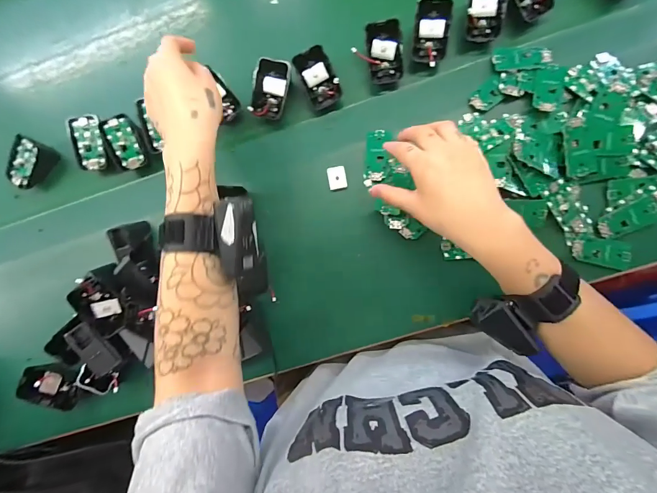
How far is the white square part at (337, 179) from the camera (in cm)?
43.8
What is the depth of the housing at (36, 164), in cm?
48.5
